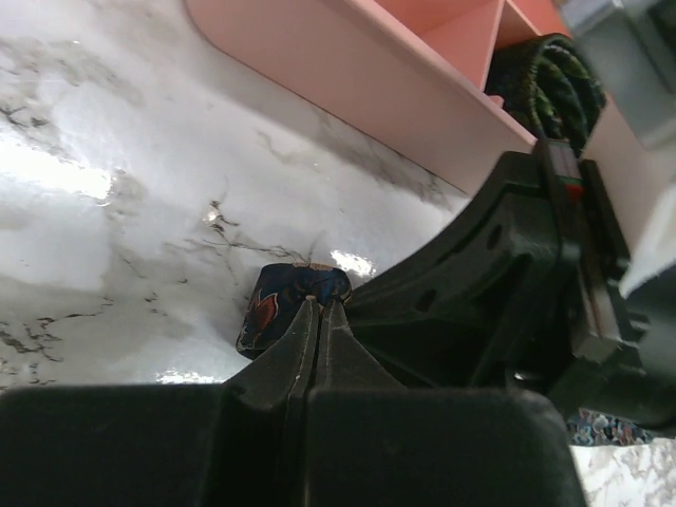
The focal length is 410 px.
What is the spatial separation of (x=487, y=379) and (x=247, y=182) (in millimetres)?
126

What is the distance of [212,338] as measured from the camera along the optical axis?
18.0 centimetres

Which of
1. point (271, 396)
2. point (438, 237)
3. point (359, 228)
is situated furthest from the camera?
point (359, 228)

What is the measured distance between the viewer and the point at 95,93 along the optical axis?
14.9 centimetres

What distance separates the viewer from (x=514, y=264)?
106mm

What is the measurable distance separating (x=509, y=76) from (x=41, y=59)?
7.11 inches

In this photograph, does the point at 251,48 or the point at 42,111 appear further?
the point at 251,48

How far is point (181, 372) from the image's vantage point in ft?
0.568

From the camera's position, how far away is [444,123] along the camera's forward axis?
17.8 centimetres

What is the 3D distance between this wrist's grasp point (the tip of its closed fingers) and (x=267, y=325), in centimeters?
2.3

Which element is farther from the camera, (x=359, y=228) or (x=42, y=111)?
(x=359, y=228)

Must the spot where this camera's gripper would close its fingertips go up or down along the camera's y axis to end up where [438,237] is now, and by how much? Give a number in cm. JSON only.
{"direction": "up", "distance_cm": 2.7}

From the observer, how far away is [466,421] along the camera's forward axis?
0.032m

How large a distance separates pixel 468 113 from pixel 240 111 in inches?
3.79

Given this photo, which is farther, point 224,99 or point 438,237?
point 224,99

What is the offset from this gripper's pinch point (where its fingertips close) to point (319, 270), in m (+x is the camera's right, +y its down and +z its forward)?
(-0.001, -0.014, 0.001)

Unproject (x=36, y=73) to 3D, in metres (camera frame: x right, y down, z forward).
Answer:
(-0.103, -0.063, 0.138)

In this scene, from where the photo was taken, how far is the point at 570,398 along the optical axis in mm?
115

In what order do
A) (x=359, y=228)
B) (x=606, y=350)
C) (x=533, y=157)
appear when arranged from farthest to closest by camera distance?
(x=359, y=228) → (x=533, y=157) → (x=606, y=350)

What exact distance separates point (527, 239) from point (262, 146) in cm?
12.8

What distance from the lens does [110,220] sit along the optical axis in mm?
154

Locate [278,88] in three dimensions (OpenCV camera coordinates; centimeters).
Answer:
(-2.9, -7.9, 19.0)

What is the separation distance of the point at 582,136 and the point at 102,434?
0.252 meters

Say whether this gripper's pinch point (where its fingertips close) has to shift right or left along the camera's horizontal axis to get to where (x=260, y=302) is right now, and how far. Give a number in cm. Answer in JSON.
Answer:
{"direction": "left", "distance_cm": 2.5}

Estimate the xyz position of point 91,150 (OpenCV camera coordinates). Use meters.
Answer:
(-0.091, -0.039, 0.149)

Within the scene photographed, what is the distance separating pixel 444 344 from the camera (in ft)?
0.485

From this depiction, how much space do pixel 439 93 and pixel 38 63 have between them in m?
0.140
